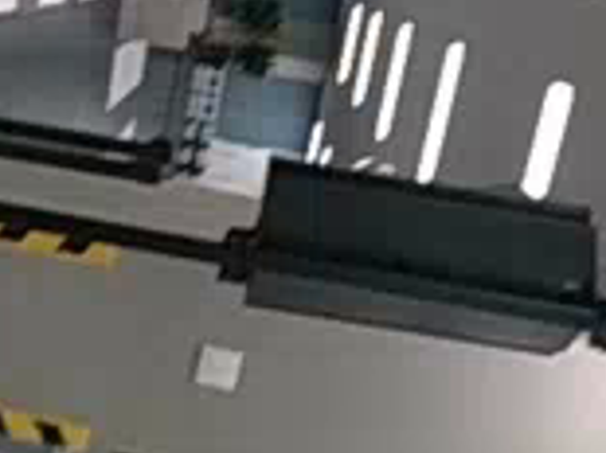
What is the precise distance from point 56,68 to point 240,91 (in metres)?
5.965

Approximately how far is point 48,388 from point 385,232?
4.228 ft

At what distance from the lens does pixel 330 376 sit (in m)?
2.558

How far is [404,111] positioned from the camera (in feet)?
25.529

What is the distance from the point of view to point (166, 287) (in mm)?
2465

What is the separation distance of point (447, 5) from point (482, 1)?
101.4 centimetres

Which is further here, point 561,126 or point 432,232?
point 561,126

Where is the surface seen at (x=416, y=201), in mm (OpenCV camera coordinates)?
(230, -57, 1797)

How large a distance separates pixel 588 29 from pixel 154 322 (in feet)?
8.850

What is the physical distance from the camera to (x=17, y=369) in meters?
2.509

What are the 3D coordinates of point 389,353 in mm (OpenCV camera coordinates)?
(241, 364, 2548)

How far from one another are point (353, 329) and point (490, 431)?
0.513 meters

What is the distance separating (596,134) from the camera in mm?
3841

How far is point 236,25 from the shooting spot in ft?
32.708

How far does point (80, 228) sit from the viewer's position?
1.683 m

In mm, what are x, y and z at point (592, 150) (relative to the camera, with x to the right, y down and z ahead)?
(1258, -345, 3843)

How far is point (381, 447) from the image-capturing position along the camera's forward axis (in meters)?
2.622

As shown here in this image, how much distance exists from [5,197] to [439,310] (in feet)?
4.671

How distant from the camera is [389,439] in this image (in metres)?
2.617
